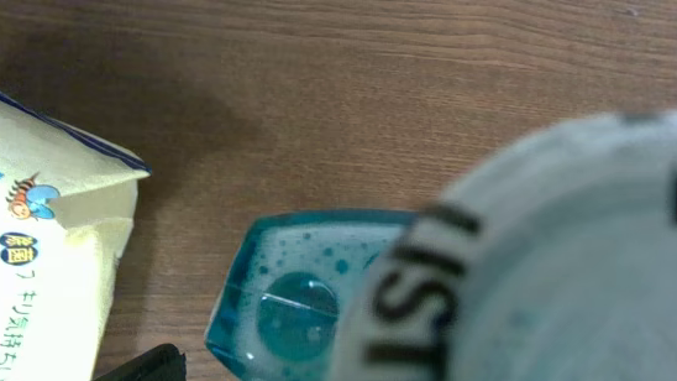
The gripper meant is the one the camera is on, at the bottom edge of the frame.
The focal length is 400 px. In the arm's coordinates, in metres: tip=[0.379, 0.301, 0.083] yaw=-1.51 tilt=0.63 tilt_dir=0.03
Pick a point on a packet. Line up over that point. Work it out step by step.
Packet: pixel (62, 177)
Going straight down, the gripper lands at: (371, 337)
Error right in the picture ≈ -0.115 m
Error up in the picture ≈ 0.060 m
Picture right, in the arm's axes = (cos(yaw), sin(yaw)) = (cos(-1.51), sin(-1.51)) = (0.061, -0.998)
Picture up, in the arm's axes = (-sin(yaw), cos(yaw)) = (0.998, 0.061)
Move = error right · picture right + error up · picture up = -0.115 · (0.061, -0.998) + 0.060 · (0.998, 0.061) = (0.053, 0.118) m
Goal = tip + move = (0.379, 0.301) + (0.053, 0.118) = (0.432, 0.419) m
Distance to move = √(0.053² + 0.118²) = 0.129 m
Lined up to begin with (within 0.02 m)? 0.129 ≥ 0.02, so no
